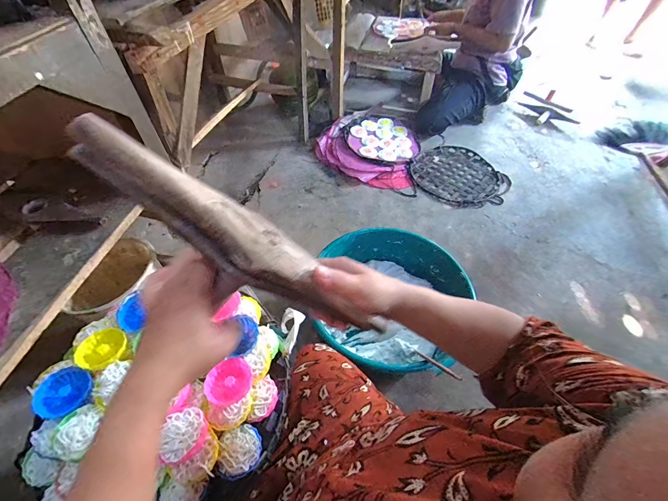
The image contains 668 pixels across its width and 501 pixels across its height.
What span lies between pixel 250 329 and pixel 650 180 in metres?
1.539

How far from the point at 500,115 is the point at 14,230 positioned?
1.972m

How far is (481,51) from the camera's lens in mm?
1573

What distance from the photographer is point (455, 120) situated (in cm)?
154.1

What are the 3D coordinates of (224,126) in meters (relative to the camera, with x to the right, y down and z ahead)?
(-0.558, -0.630, 1.591)

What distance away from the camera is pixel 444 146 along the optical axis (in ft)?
4.949

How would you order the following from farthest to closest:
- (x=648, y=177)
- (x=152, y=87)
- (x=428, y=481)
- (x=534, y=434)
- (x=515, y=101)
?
(x=515, y=101) → (x=648, y=177) → (x=152, y=87) → (x=428, y=481) → (x=534, y=434)

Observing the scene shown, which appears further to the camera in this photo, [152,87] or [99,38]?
[152,87]

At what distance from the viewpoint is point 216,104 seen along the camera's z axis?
148.8 centimetres

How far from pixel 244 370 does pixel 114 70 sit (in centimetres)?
49.0

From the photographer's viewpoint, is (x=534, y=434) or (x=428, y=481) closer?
(x=534, y=434)

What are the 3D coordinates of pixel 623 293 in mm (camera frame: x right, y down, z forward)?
(916, 137, 993)

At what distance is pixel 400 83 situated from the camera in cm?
198.8

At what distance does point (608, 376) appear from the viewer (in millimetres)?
245

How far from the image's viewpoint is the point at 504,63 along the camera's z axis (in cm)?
141.5

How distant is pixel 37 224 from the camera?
1.871 ft

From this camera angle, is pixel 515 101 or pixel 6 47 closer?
pixel 6 47

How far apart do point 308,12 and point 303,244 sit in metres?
1.045

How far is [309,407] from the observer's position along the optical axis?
0.602 metres

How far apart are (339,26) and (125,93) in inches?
39.13

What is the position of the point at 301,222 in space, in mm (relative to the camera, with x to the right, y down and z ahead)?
(-127, -111, 1214)

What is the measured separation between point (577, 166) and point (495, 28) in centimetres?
72.0

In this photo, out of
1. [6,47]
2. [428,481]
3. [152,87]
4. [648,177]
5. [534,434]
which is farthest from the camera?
[648,177]
